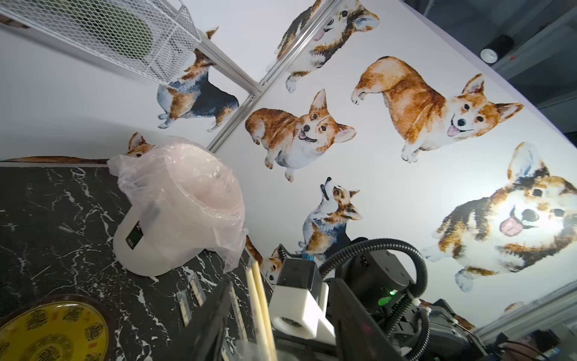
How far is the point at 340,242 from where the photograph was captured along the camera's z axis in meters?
0.722

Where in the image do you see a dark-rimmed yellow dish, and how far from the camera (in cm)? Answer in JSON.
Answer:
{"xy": [52, 331], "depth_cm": 30.3}

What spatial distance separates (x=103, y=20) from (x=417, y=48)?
30.85 inches

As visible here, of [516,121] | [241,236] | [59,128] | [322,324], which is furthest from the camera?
[516,121]

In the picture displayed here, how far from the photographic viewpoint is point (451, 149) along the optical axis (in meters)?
0.608

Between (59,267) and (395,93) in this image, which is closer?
(59,267)

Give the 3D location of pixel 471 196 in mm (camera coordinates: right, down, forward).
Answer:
(557, 56, 591)

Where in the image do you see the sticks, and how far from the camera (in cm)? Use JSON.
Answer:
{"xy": [259, 310], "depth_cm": 11.5}

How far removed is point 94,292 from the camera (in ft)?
1.213

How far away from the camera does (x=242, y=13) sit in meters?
0.534

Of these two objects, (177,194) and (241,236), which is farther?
(241,236)

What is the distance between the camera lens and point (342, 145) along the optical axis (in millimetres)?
718

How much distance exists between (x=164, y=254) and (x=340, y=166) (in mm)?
577

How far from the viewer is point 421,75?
635 millimetres

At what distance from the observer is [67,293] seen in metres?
0.334

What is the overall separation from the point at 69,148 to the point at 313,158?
0.688m

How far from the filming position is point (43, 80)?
37.8 centimetres

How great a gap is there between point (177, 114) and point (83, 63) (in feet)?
0.834

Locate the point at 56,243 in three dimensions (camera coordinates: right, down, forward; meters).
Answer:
(-0.421, 0.117, 0.376)
